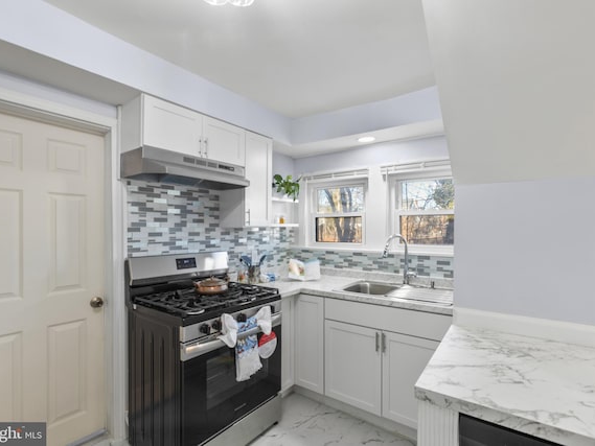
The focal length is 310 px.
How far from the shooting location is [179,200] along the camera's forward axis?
231 cm

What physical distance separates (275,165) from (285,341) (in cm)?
171

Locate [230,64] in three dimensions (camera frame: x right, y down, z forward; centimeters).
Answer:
(-43, -102, 197)

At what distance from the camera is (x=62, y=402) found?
1.85m

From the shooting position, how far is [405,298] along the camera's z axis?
2195 millimetres

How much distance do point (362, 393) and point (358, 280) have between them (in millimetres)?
935

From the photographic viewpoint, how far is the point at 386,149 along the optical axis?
2.78m

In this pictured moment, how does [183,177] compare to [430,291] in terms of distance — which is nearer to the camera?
[183,177]

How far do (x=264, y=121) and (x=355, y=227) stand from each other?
133cm

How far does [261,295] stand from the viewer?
2035mm

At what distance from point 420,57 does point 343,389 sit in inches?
90.0

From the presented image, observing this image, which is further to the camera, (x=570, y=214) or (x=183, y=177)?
(x=183, y=177)

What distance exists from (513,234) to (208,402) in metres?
1.75

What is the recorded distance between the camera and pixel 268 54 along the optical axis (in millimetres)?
1851

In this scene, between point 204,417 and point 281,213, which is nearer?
point 204,417

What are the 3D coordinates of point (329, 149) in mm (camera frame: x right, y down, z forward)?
(328, -730, 3035)

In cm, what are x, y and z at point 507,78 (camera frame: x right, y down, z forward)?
(62, -43, 88)

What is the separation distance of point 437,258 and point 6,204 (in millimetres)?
2798

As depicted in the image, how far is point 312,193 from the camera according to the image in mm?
3330

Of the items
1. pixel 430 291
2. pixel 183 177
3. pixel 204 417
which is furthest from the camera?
pixel 430 291

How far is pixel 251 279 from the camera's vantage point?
2716 millimetres

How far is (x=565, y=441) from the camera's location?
2.27 ft

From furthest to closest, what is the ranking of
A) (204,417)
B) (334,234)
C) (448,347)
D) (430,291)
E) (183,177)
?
(334,234), (430,291), (183,177), (204,417), (448,347)
